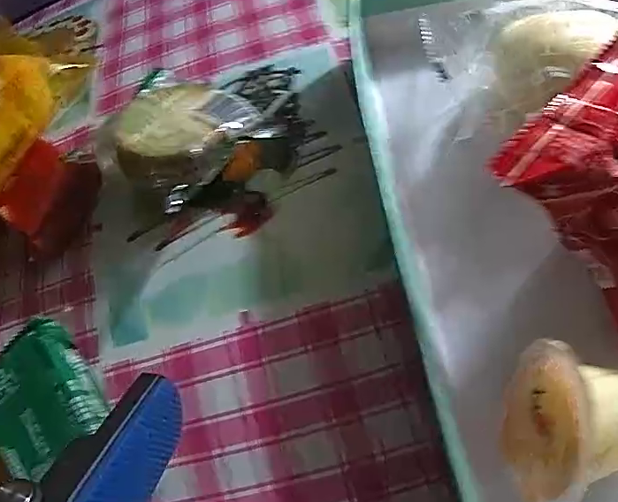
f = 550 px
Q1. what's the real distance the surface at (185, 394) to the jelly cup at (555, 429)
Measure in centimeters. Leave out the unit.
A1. 12.4

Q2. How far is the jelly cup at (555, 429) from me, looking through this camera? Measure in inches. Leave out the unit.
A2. 4.9

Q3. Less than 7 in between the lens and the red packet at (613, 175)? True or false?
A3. true

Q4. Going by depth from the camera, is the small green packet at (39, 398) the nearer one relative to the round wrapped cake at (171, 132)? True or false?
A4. true

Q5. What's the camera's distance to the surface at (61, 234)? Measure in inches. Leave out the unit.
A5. 8.7

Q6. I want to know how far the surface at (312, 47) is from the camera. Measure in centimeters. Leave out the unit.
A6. 24.8

